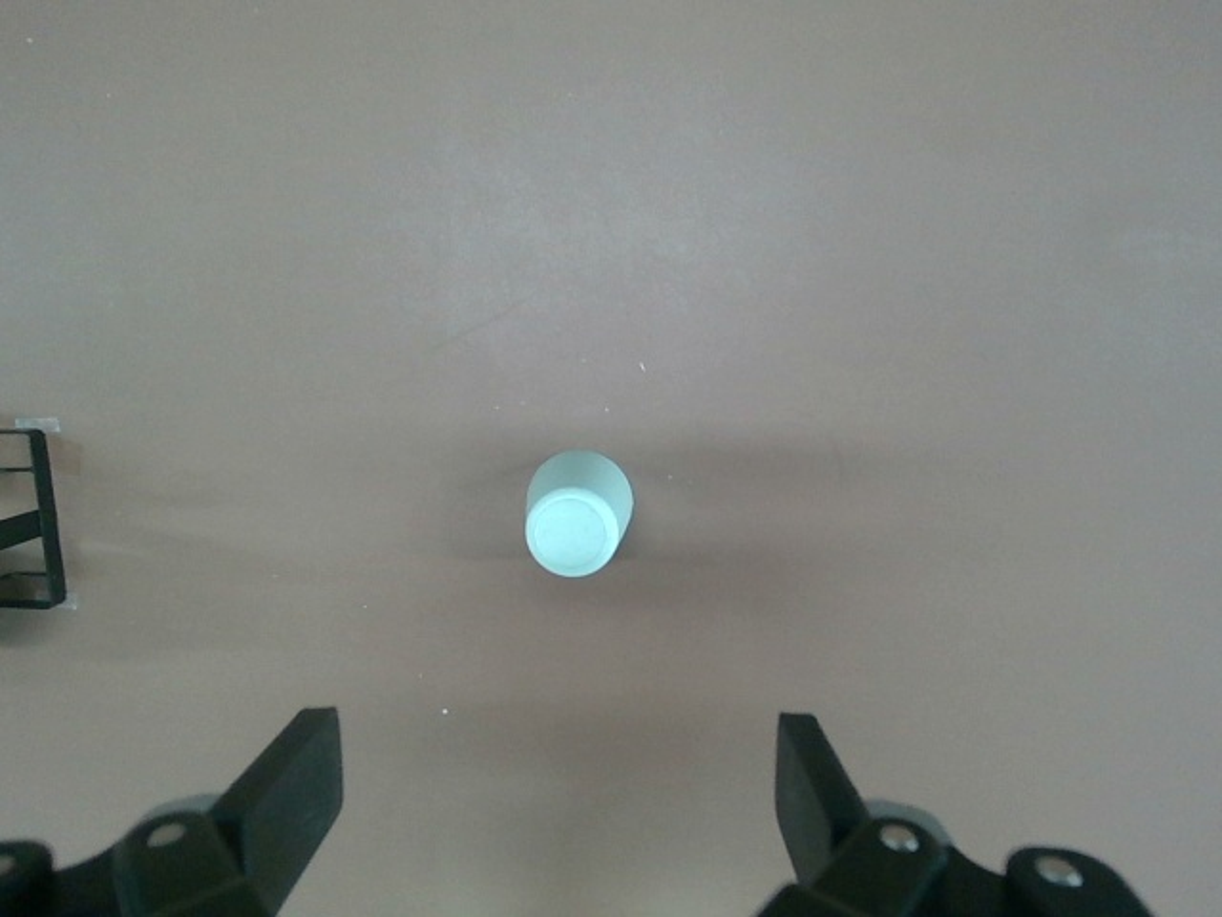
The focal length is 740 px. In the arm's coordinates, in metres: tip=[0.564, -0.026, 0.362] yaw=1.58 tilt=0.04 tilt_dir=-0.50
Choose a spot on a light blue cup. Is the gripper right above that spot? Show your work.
Light blue cup: pixel (579, 495)
Spot straight below the gripper: (603, 483)
Gap right in the image ~ -0.014 m
Gap up in the image ~ -0.003 m
Image right, in the arm's axes = (cos(yaw), sin(yaw)) = (cos(1.58), sin(1.58)) = (-0.009, 1.000)
Image up, in the arm's axes = (-sin(yaw), cos(yaw)) = (-1.000, -0.009)
Move = gap right * image right + gap up * image up = -0.014 * (-0.009, 1.000) + (-0.003) * (-1.000, -0.009) = (0.003, -0.014) m
Target = tip + move = (0.564, -0.026) + (0.003, -0.014) = (0.567, -0.040) m
Distance to move = sqrt(0.003**2 + (-0.014)**2) = 0.014 m
Lined up (within 0.02 m)? 0.014 < 0.02, so yes
